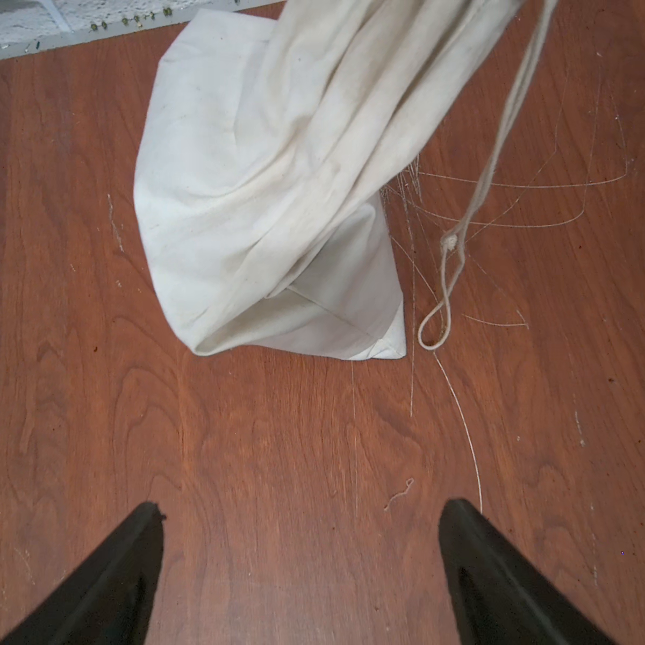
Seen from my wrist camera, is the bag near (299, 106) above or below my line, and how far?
Up by 9.3 centimetres.
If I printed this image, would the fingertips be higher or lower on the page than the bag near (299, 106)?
Lower.
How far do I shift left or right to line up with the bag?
Left by 0.3 centimetres.
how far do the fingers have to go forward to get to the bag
7.4 centimetres.
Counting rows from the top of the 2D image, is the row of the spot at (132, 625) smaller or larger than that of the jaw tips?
Larger.
